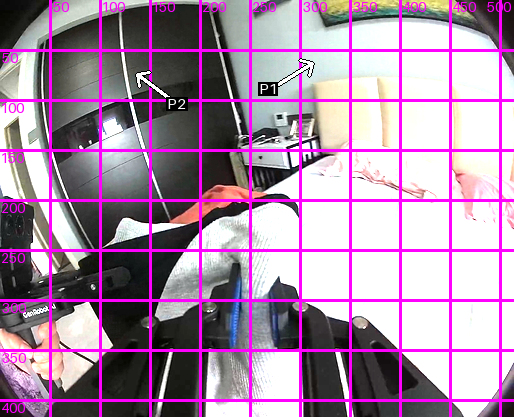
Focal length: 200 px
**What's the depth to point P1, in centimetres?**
roughly 102.0cm

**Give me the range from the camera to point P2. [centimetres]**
roughly 100.1cm

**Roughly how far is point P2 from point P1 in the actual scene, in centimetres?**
roughly 128.1cm

